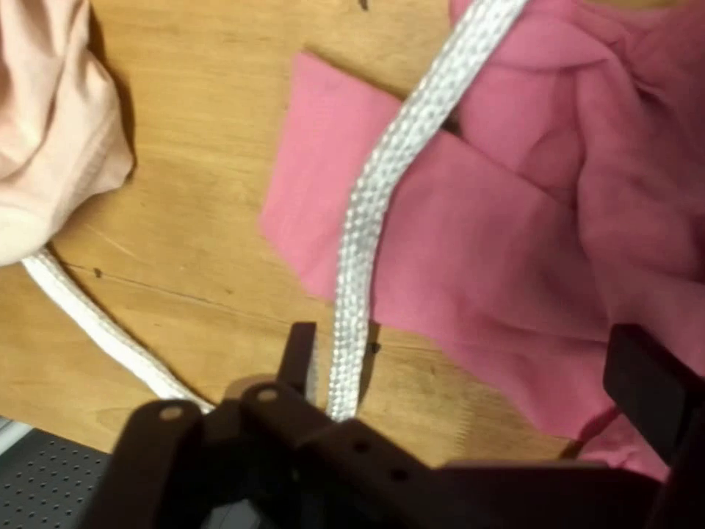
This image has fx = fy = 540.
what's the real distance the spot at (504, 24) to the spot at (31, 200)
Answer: 20.2 cm.
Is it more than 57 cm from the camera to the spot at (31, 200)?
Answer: No.
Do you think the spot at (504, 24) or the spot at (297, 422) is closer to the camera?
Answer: The spot at (297, 422).
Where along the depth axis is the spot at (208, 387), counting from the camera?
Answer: 30.4 cm.
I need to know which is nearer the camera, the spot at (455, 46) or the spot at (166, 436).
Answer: The spot at (166, 436).
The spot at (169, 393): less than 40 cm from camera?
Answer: Yes.
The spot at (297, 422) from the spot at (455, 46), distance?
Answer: 12.0 cm.
